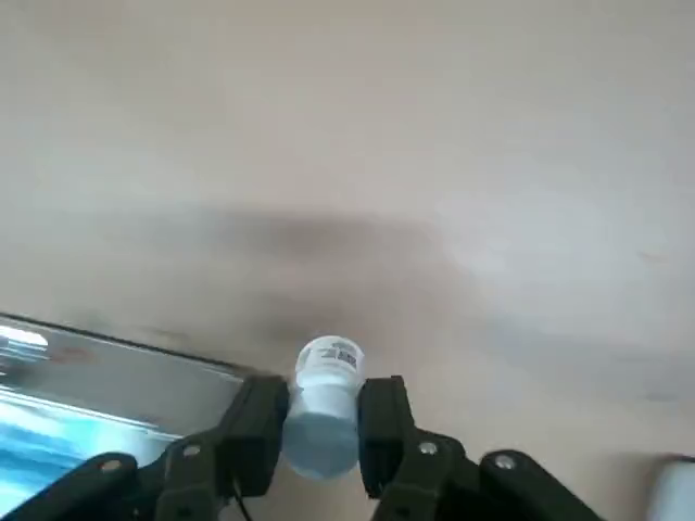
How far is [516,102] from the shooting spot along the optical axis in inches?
12.01

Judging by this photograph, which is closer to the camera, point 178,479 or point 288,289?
point 178,479

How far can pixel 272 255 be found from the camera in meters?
0.334

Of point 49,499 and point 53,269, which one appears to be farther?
point 53,269

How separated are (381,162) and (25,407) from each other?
28.2cm

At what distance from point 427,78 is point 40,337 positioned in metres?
0.356

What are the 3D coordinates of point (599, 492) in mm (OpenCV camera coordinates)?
(190, 173, 317)

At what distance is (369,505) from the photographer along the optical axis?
33.9 cm

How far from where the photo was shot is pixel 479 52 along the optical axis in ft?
1.003

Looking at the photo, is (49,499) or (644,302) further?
(644,302)

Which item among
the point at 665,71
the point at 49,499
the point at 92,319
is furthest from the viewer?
the point at 92,319

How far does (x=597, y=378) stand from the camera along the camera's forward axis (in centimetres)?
31.1

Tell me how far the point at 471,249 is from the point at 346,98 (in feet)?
0.487

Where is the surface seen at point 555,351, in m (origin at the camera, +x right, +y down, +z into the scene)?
(0.154, 0.065, 0.314)

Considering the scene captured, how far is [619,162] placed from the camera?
0.983ft

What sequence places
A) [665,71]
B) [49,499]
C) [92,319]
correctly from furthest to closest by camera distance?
[92,319] → [665,71] → [49,499]

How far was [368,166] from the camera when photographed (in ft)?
1.051

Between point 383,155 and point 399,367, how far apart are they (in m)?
0.164

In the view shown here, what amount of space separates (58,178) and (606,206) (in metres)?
0.436

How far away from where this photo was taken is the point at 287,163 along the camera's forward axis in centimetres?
32.7

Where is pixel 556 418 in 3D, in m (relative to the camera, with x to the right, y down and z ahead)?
(0.156, 0.117, 0.317)

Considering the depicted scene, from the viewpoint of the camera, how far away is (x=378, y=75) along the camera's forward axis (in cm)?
31.5

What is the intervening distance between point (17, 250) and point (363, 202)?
0.301 m
